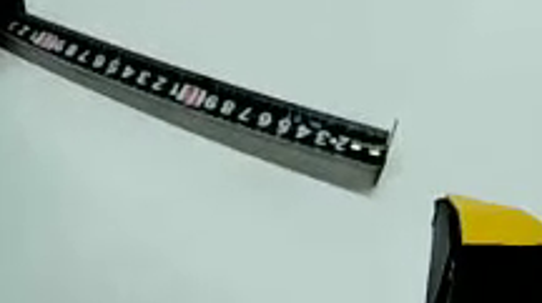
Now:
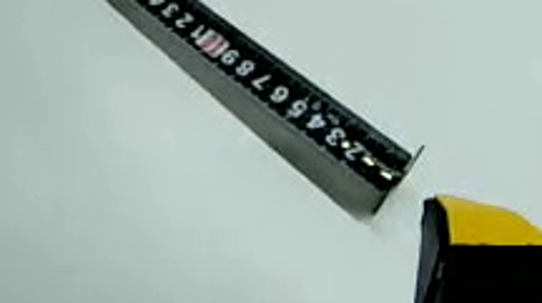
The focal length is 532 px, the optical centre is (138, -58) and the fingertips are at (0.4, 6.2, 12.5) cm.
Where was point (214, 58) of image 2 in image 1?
[198, 107]
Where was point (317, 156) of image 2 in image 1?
[312, 157]
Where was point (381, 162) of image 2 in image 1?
[367, 144]
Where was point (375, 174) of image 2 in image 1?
[365, 154]
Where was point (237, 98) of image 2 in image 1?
[227, 133]
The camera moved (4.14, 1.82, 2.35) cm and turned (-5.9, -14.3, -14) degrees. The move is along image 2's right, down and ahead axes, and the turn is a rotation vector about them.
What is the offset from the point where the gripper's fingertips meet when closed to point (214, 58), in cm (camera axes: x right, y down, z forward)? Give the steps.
Match in image 1: (198, 107)
Lens distortion: small
Without the rotation = (198, 107) rotated by (5.9, 14.3, 14) degrees = (297, 82)
Shift in x = 297 - 214 = 83 px
Pixels from centre = 297 - 138 = 159 px
Depth = (focal length * move right - pixels from centre * move ahead) / shift = (532 * 4.14 - 159 * 2.35) / 83 = (2202.48 - 373.65) / 83 = 1828.83 / 83 = 22.0 cm
Right of the camera = (x - centre x) * depth / focal length = (214 - 138) * 22.0 / 532 = 3.1 cm
Down from the camera = (y - centre y) * depth / focal length = (58 - (-58)) * 22.0 / 532 = 4.8 cm
From the fingertips = (right, down, depth) - fingertips = (3.1, 4.8, 22.0) - (0.4, 6.2, 12.5) = (2.7, -1.4, 9.5) cm
Would closing now pinch that exact spot? no
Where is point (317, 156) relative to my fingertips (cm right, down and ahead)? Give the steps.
Match in image 1: (312, 157)
Lens distortion: significant, but it mostly cancels in the depth
Without the rotation = (312, 157) rotated by (5.9, 14.3, 14) degrees = (405, 169)
Shift in x = 405 - 317 = 88 px
Pixels from centre = 405 - 138 = 267 px
Depth = (focal length * move right - pixels from centre * move ahead) / shift = (532 * 4.14 - 267 * 2.35) / 88 = (2202.48 - 627.45) / 88 = 1575.03 / 88 = 17.9 cm
Right of the camera ≈ 6.6 cm
Down from the camera ≈ 7.9 cm
From the fingertips = (right, down, depth) - fingertips = (6.6, 7.9, 17.9) - (0.4, 6.2, 12.5) = (6.2, 1.7, 5.4) cm
Would closing now pinch that exact spot? no
